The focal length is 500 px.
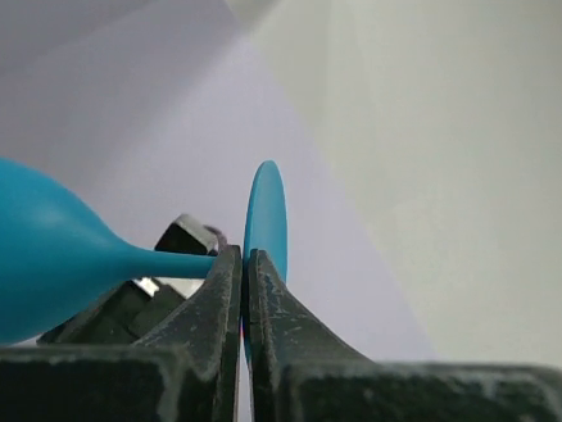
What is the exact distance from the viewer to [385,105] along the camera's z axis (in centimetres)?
103.8

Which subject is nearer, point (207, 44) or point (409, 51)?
point (207, 44)

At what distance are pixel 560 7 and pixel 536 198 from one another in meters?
0.451

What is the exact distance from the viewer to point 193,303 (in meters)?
0.099

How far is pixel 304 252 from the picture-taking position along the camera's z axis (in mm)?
941

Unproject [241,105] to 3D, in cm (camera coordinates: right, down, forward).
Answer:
(-7.7, -20.6, 97.2)

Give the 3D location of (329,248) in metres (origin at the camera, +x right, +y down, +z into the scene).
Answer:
(0.089, 0.069, 0.950)

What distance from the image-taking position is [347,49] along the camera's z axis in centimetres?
104.9

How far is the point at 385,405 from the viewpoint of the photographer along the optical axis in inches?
1.28

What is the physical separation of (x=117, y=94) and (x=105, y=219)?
9.76 inches

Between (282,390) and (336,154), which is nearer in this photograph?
(282,390)

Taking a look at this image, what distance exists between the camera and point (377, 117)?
1031mm

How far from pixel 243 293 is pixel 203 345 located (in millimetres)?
39

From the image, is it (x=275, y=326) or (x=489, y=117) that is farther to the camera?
(x=489, y=117)

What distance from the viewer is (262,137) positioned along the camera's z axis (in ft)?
3.170

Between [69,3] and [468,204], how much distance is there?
2.820ft

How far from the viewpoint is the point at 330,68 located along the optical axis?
1036mm

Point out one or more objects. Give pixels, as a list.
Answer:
- foot disc (267,214)
